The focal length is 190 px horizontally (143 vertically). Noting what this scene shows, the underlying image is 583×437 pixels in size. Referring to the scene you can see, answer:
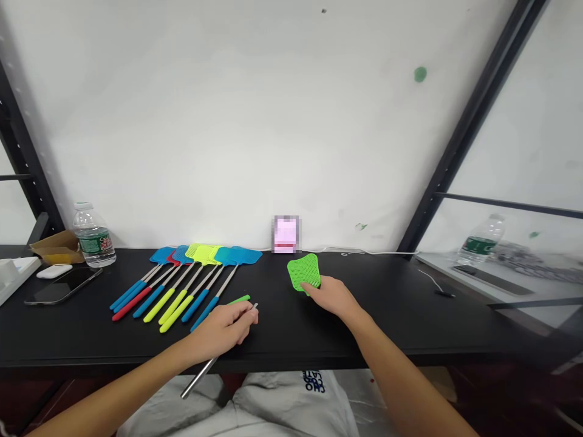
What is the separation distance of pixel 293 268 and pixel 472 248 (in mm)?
610

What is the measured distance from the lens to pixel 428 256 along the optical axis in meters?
0.805

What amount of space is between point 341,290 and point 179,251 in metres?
0.468

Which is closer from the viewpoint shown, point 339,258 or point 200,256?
point 200,256

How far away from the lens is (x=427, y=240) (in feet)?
3.046

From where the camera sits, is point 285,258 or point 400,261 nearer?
point 285,258

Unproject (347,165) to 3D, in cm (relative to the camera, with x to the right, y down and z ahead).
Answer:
(16.2, -21.2, 62.7)

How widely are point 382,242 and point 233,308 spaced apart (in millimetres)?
627

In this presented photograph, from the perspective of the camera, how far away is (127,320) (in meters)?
0.302

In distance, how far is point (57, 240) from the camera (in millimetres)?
419

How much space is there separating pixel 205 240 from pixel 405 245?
2.329ft

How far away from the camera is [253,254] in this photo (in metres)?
0.612

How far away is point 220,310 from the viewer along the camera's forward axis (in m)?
0.287

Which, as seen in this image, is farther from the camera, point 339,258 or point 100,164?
point 339,258

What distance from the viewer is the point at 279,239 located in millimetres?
670

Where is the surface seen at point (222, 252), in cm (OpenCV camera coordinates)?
(-22.0, 14.2, 58.3)

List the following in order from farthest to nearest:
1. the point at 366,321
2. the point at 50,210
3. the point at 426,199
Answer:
the point at 426,199 → the point at 50,210 → the point at 366,321

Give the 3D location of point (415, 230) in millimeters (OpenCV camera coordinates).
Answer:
(413, 55, 749)

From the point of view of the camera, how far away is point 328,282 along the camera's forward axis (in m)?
0.422

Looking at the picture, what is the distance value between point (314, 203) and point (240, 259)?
0.335 meters

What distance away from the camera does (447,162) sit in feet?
2.126

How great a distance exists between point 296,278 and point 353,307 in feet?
0.491

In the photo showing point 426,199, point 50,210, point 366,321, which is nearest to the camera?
point 366,321
